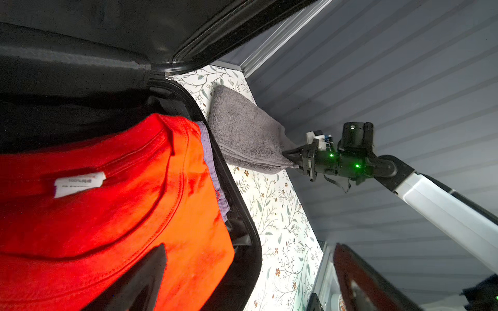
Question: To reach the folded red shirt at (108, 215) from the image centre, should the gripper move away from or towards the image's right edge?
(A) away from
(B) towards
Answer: A

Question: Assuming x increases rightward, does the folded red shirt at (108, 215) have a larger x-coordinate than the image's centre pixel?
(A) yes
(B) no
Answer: B

